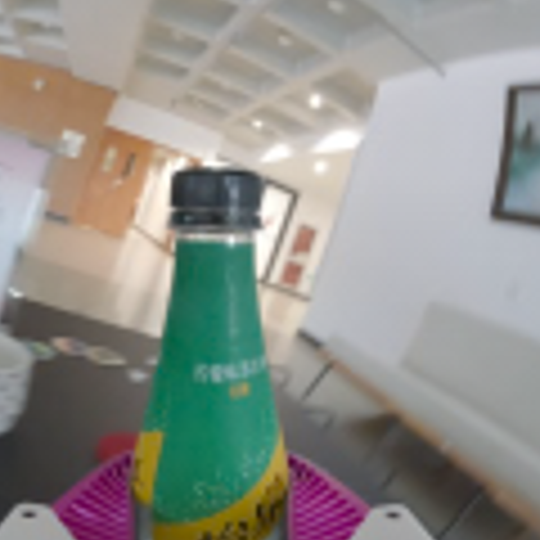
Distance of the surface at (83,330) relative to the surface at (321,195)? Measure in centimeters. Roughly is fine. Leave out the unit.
622
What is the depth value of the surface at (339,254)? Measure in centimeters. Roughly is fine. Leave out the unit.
377
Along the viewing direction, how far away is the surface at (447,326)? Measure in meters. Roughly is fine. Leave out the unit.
2.18
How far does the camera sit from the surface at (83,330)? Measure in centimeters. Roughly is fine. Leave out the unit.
70
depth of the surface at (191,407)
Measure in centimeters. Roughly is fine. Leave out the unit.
10
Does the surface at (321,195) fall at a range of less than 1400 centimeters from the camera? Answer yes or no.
Yes.
